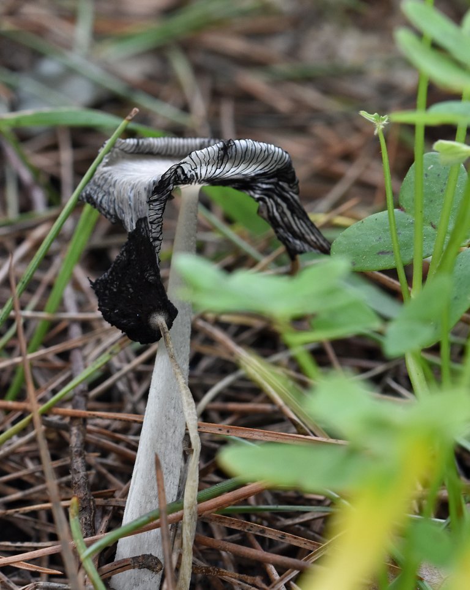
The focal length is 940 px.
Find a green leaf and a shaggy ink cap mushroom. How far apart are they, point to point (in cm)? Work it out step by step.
Green leaf: at (264, 289), depth ≈ 14.2 cm
Shaggy ink cap mushroom: at (149, 196), depth ≈ 20.1 cm
Difference in the image plane ≈ 3.1 cm
Depth difference = 20.1 − 14.2 = 5.9 cm
Straight-line distance = √(difference in the image plane² + depth difference²) = √(3.1² + 5.9²) = 6.7 cm
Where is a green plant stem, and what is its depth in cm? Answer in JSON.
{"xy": [418, 188], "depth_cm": 19.8}
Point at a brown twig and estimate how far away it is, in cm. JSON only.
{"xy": [44, 453], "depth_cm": 18.4}
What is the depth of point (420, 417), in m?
0.14
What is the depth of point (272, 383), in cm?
26.7
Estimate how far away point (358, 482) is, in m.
0.14
